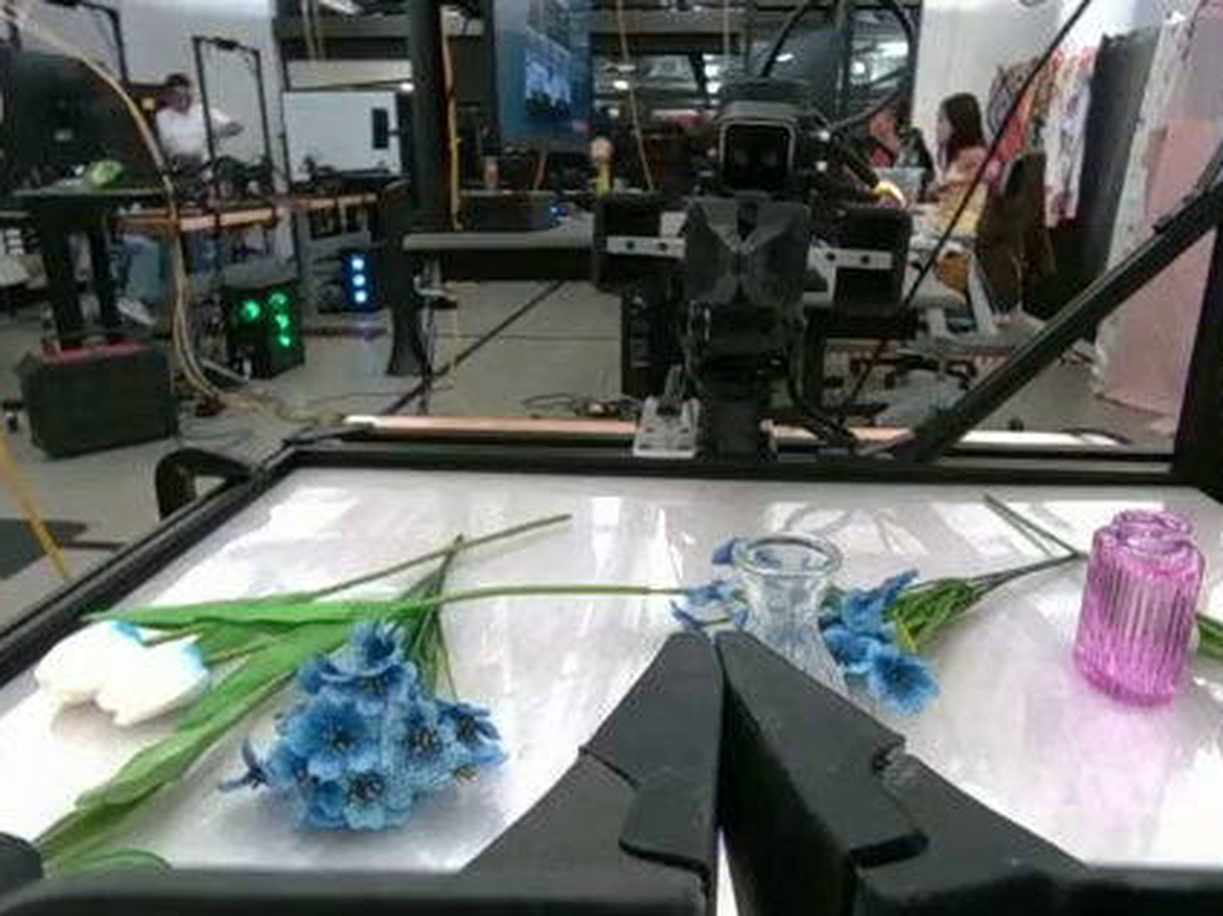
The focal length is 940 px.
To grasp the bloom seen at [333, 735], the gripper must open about 35 millimeters.
